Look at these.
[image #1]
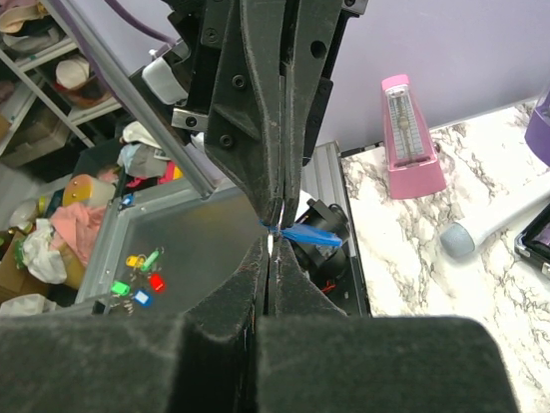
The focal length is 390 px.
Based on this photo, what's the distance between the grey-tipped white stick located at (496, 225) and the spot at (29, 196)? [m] 2.894 m.
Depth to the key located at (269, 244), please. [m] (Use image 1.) 0.140 m.
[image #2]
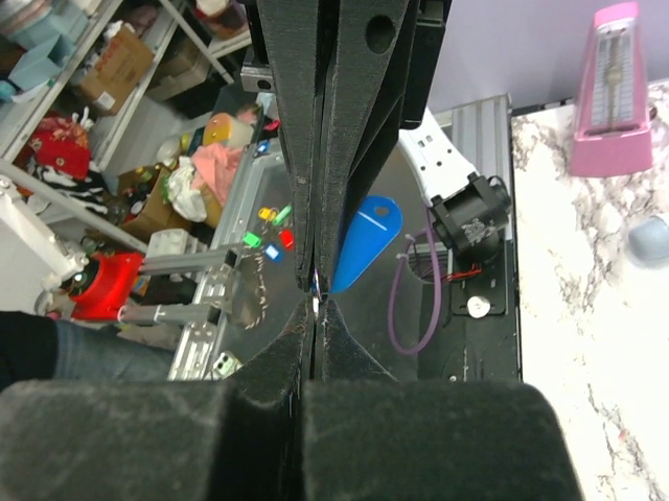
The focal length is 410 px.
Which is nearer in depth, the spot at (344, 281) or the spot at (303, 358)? The spot at (303, 358).
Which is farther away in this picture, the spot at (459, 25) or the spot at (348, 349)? The spot at (459, 25).
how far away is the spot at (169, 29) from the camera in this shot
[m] 2.298 m.
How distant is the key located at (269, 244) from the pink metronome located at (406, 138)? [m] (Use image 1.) 0.514 m.
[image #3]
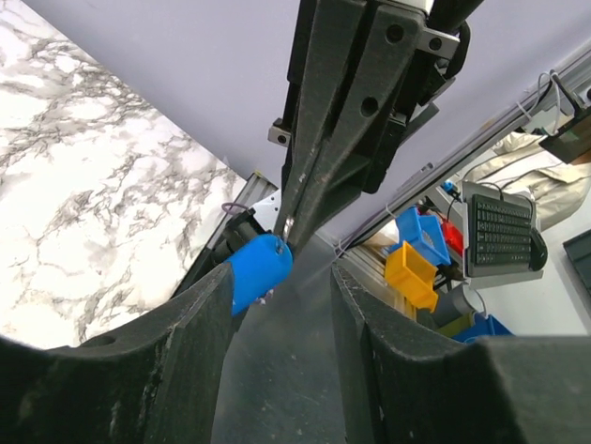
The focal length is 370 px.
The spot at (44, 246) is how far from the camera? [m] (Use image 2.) 0.818 m.
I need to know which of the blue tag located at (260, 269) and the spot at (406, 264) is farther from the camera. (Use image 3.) The spot at (406, 264).
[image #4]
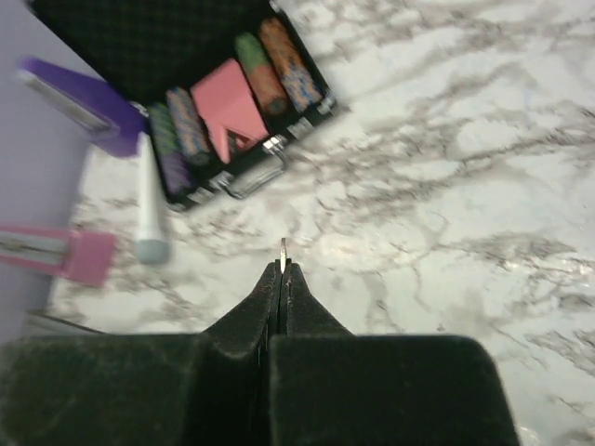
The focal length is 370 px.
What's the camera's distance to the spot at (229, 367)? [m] 0.043 m.
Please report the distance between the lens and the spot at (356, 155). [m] 0.485 m.
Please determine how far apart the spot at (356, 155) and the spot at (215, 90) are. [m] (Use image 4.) 0.265 m.
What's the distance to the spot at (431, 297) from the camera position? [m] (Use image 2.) 0.579 m.
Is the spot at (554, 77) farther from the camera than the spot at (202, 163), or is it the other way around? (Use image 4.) The spot at (202, 163).
